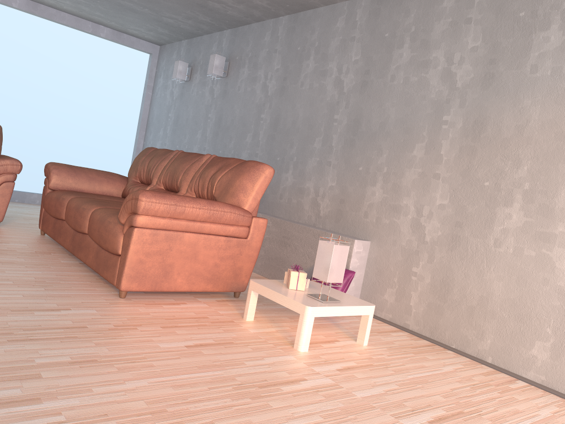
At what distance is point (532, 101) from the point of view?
113 inches

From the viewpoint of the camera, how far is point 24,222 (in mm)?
4816

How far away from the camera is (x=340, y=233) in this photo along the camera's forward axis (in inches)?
155

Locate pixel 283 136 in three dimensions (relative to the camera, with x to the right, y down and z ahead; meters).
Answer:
(0.01, -0.71, 4.62)

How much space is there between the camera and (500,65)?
3048 mm

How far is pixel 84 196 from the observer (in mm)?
3894

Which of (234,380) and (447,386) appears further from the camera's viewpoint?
(447,386)

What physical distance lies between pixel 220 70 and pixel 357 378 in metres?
4.10

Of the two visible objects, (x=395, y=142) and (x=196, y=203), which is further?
(x=395, y=142)

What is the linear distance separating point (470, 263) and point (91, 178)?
10.7 ft

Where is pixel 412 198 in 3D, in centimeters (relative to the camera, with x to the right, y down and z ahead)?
(91, -10, 344)

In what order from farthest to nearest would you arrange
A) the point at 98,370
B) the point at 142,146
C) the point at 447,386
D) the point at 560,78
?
1. the point at 142,146
2. the point at 560,78
3. the point at 447,386
4. the point at 98,370

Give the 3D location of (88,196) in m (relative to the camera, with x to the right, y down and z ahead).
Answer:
(-1.56, -0.12, 3.92)

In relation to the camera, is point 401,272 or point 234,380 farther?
point 401,272

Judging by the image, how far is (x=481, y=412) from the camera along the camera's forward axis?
2.17 m

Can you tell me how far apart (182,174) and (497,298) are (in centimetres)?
244

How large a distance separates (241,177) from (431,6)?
1.83m

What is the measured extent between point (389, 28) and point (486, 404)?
276 cm

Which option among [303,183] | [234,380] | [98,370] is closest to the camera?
[98,370]

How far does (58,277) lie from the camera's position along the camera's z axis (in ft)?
10.0

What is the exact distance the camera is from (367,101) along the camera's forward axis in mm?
3867

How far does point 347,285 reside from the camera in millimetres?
3506

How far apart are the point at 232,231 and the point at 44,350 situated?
143cm
